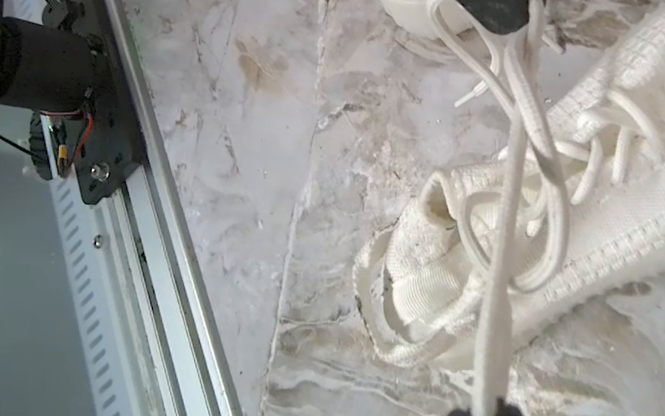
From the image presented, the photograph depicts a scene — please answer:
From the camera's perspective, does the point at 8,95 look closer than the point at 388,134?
No

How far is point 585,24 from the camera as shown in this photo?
247 mm

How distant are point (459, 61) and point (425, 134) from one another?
0.044m

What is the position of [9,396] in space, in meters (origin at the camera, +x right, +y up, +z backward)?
(-0.251, -0.137, -0.571)

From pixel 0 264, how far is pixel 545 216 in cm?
54.2

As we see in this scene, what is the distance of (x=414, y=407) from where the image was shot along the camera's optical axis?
12.15 inches

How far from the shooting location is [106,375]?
0.485 metres

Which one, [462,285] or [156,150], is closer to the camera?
[462,285]

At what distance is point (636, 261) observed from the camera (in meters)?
0.207

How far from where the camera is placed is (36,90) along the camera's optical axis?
0.485 m

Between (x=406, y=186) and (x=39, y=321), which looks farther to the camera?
(x=39, y=321)

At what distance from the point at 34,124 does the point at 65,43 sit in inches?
4.30

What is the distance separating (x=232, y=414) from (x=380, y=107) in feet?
0.678

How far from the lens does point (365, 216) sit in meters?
0.336

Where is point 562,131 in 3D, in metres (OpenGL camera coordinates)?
(0.095, 0.029, -0.212)

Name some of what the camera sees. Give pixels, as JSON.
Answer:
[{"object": "lace strand", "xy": [507, 232]}]

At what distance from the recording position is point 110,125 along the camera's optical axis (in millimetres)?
495

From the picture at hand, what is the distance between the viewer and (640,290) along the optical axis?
0.752 feet
